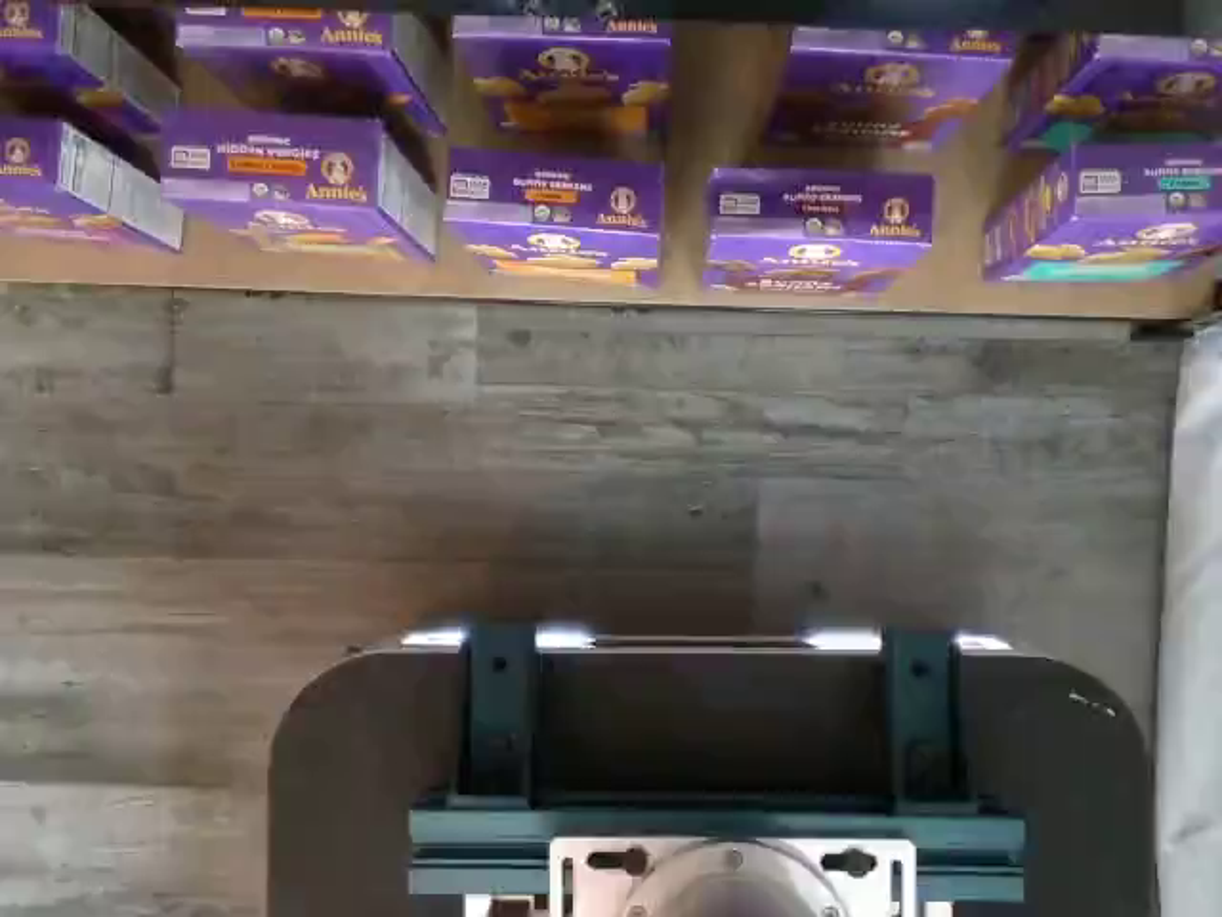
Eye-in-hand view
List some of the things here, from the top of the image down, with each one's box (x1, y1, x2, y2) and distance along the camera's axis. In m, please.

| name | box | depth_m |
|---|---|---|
| purple snack box | [178, 8, 449, 134] | 0.757 |
| purple snack box | [453, 15, 670, 136] | 0.797 |
| purple snack box | [768, 27, 1016, 149] | 0.781 |
| purple snack box | [1006, 32, 1222, 149] | 0.778 |
| purple snack box | [162, 109, 437, 260] | 0.732 |
| purple snack box | [0, 117, 183, 250] | 0.739 |
| purple snack box | [983, 143, 1222, 283] | 0.725 |
| purple snack box | [445, 149, 663, 287] | 0.731 |
| purple snack box | [705, 168, 934, 294] | 0.727 |

